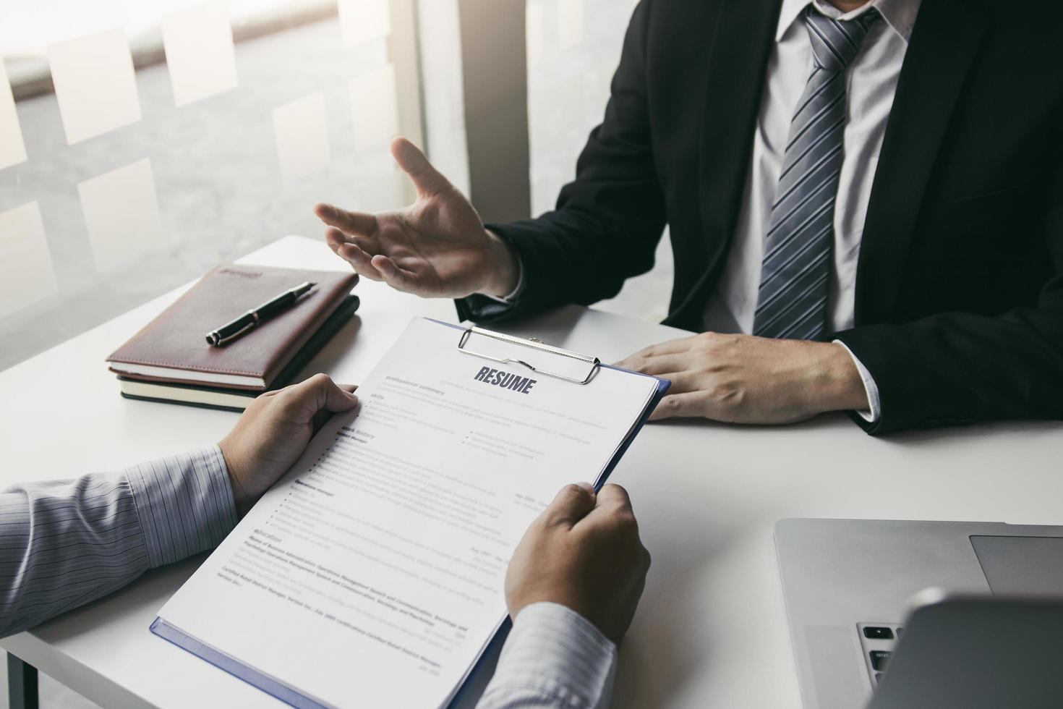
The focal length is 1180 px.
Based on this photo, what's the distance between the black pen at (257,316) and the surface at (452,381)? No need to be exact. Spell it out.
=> Two hundred sixty-two millimetres
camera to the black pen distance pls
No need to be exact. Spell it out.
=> One thousand one hundred thirty-five millimetres
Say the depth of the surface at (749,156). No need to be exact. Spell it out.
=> One thousand two hundred seventy-one millimetres
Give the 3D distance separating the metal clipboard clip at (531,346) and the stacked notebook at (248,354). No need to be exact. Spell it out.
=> Two hundred seventy-nine millimetres
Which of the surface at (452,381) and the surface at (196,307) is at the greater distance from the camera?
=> The surface at (196,307)
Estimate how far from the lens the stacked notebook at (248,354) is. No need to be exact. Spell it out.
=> One thousand eighty-six millimetres
